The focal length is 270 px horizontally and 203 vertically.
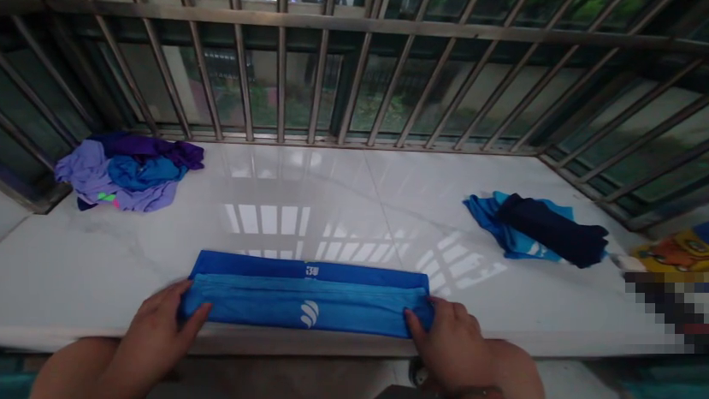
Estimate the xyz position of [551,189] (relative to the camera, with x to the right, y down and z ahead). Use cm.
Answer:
(66.0, -4.8, 107.2)

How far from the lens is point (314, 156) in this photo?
3.107 feet

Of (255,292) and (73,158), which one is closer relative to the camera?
(255,292)

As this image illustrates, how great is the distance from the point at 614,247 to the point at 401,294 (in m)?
0.584

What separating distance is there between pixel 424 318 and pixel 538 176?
0.855 m

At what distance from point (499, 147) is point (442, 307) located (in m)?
0.825

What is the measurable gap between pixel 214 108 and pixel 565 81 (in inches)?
39.77

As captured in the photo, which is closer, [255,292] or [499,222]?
[255,292]

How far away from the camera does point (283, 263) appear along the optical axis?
50.4 cm

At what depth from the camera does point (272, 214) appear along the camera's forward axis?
1299 mm

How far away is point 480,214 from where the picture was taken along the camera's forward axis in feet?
2.430

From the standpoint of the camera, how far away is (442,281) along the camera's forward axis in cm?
174.7

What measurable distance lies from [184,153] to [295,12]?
20.48 inches

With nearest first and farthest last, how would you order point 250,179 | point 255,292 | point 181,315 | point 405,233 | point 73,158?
point 181,315
point 255,292
point 73,158
point 250,179
point 405,233

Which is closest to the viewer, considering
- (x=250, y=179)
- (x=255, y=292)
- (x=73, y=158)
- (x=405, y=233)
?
(x=255, y=292)

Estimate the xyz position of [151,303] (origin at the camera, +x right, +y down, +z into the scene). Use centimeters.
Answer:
(-30.9, 21.1, 36.0)

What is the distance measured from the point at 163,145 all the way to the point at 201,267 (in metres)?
0.445

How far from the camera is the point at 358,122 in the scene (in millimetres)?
1195

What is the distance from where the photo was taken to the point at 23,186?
17.73 inches

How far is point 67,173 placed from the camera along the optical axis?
499 millimetres

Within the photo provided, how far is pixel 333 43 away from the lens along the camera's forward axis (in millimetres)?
655

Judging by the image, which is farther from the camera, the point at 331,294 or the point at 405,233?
the point at 405,233

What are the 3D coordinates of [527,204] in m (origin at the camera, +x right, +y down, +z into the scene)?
(0.406, 0.014, 0.742)
